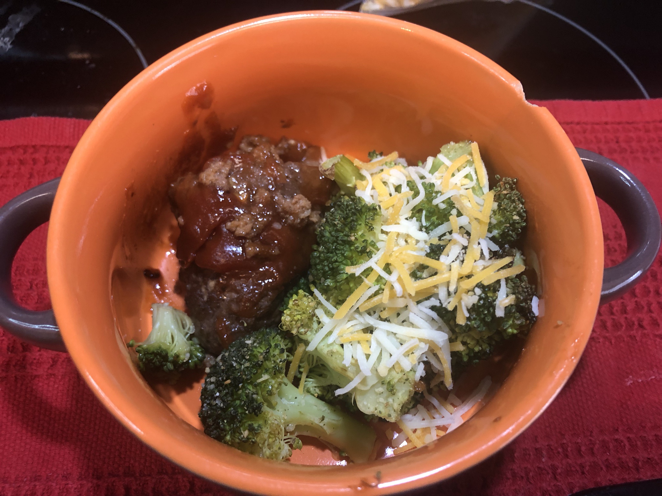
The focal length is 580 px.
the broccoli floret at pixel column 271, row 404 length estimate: 4.7 centimetres.
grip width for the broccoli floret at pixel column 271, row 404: 3.2 centimetres.
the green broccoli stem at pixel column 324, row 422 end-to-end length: 2.9 centimetres.
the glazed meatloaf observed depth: 15.5 centimetres.
